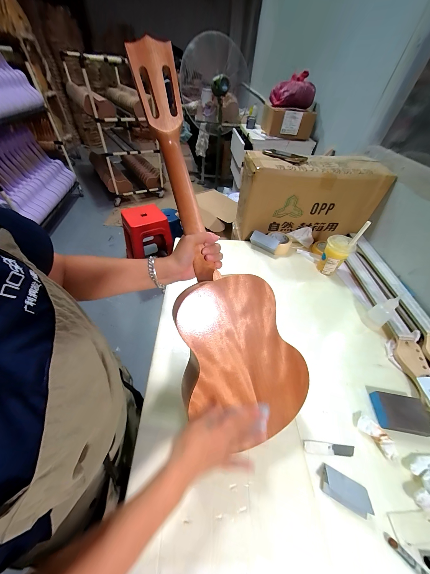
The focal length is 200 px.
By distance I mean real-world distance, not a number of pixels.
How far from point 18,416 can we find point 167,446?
1.047 ft

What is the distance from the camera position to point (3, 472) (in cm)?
13.1

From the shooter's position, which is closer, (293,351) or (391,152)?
(293,351)

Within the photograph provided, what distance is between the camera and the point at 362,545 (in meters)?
0.322

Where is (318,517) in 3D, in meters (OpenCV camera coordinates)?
(0.173, 0.386, 0.338)

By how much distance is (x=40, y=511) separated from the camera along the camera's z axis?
0.498 feet

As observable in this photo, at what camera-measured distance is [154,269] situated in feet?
1.163

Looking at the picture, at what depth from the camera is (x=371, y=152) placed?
2.715 ft

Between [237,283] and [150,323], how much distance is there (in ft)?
4.374

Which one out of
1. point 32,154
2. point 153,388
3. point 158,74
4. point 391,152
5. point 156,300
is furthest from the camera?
point 32,154

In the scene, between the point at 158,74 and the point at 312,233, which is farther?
the point at 312,233

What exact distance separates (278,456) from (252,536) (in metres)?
0.115

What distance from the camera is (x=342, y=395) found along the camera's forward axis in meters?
0.471

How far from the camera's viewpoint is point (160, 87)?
1.005 feet

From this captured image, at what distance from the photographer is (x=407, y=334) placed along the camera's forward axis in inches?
21.75

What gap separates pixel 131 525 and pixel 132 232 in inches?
56.39

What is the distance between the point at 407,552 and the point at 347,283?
2.028ft

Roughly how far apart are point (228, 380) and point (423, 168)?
0.890 metres

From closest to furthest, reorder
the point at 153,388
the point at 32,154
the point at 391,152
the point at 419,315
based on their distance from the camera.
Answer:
the point at 153,388, the point at 419,315, the point at 391,152, the point at 32,154

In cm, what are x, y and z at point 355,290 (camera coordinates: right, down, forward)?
(48.2, 1.2, 69.0)

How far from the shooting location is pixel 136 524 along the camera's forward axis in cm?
23.4

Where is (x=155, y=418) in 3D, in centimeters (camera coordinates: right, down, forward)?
(-12.2, 27.1, 41.7)

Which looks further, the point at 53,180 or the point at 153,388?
the point at 53,180
